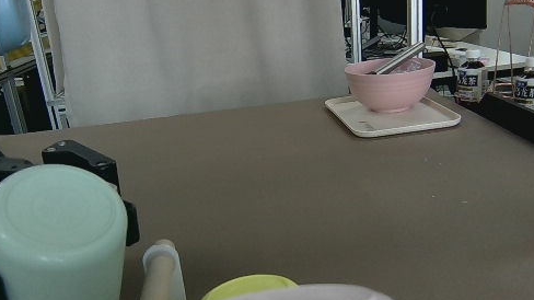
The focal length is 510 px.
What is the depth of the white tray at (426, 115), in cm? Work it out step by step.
True span ≈ 25.6 cm
Edge pixels: (337, 116), (459, 118)
Span in the image = sqrt((459 - 337)^2 + (118 - 116)^2) = 122 px
Depth = focal length * true span / span in the image = 510 * 25.6 / 122 = 107.0 cm
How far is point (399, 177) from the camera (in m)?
0.79
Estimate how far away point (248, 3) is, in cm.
183.5
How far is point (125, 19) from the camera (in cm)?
181.5
